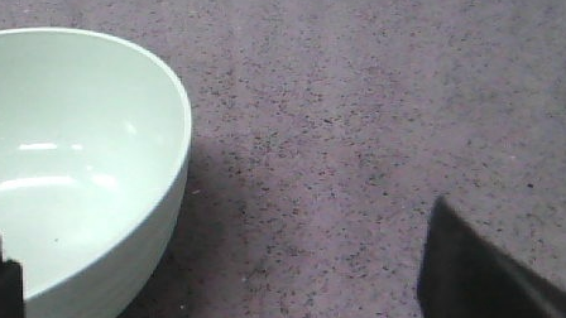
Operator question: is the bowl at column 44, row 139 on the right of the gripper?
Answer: no
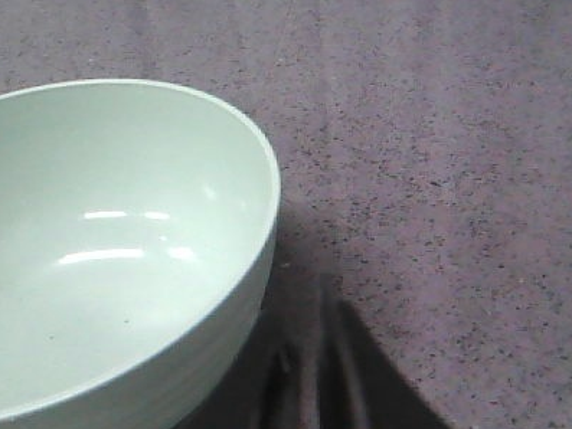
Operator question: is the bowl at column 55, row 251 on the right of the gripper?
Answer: no
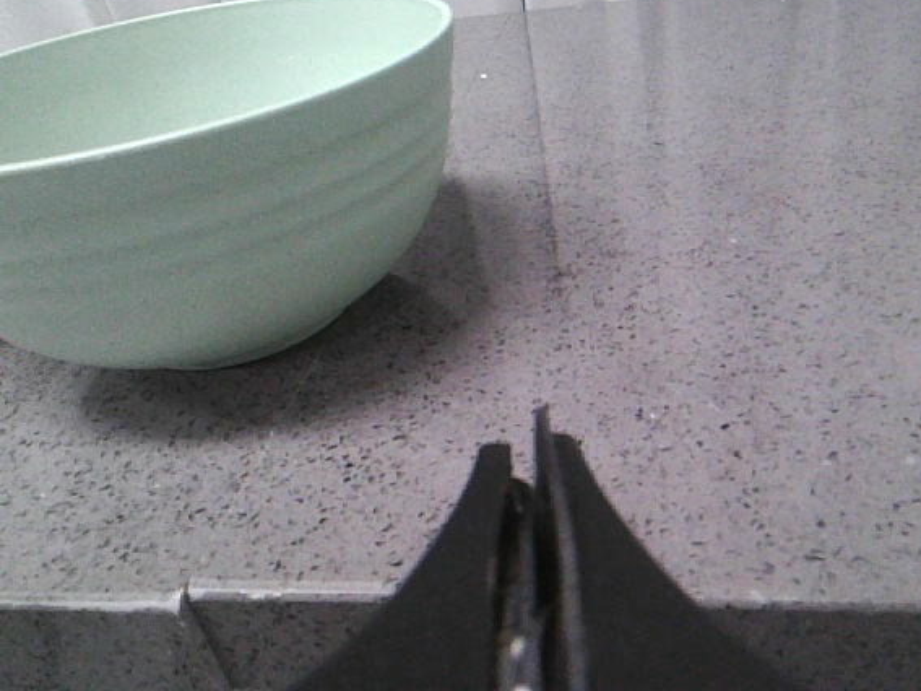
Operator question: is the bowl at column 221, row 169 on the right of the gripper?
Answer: no
